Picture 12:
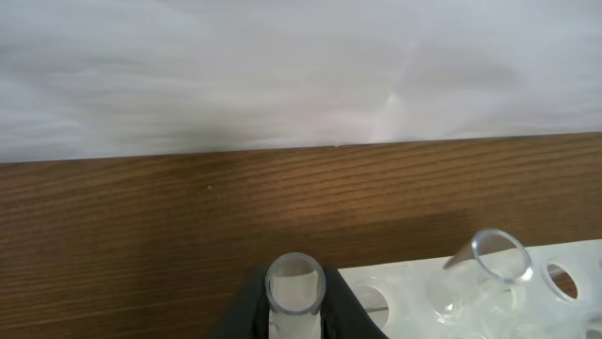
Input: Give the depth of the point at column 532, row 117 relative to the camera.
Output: 0.296 meters.
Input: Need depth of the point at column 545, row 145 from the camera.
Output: 0.315 meters.
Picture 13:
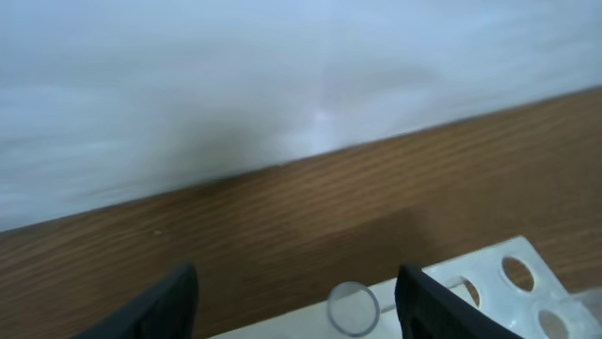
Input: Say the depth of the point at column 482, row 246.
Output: 0.245 meters.
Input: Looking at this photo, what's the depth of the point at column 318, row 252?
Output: 0.242 meters.
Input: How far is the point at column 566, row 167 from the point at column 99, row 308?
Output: 0.422 meters.
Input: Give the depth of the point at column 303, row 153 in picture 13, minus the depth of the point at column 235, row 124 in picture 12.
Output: 0.040 meters.
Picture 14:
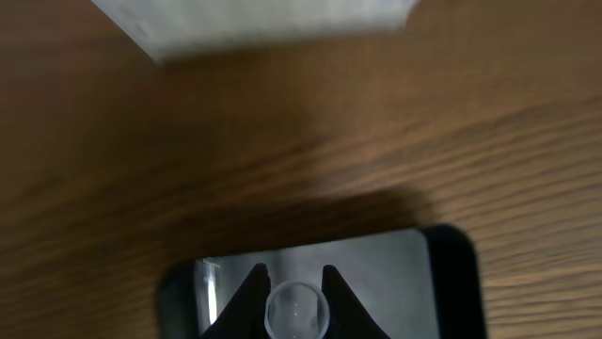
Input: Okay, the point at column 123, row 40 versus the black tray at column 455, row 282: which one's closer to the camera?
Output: The black tray at column 455, row 282.
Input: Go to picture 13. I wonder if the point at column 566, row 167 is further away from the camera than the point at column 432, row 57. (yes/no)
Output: Yes.
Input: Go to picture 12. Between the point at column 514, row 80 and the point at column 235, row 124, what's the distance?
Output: 0.238 meters.
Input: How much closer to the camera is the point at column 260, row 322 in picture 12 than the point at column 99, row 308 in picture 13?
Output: 0.156 meters.
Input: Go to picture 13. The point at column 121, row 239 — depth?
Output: 0.252 meters.
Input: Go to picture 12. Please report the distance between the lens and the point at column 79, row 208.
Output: 0.229 meters.
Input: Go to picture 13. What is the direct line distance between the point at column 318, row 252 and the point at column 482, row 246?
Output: 0.133 meters.
